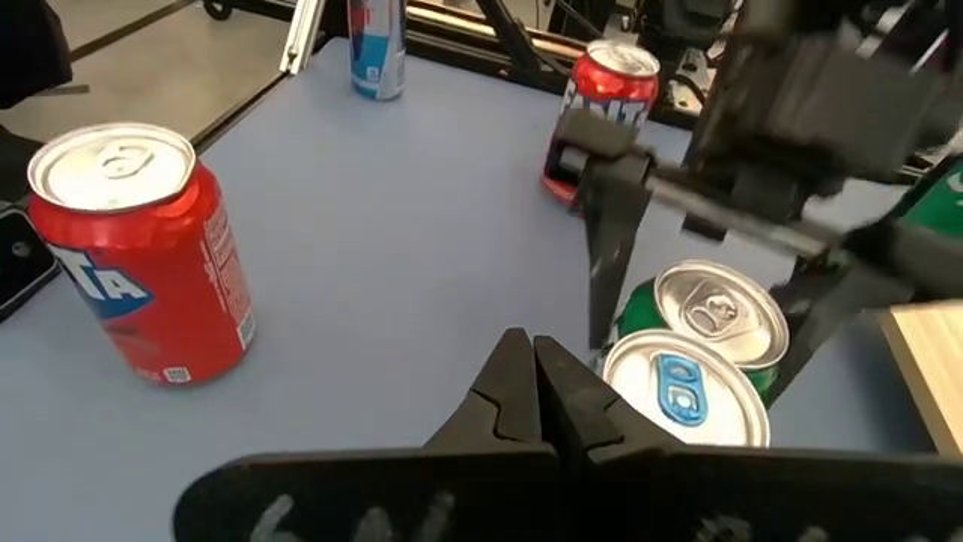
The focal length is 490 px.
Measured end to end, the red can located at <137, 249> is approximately 12.9 cm.
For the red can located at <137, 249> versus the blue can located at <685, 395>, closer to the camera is the blue can.
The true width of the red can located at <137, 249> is 6.6 cm.
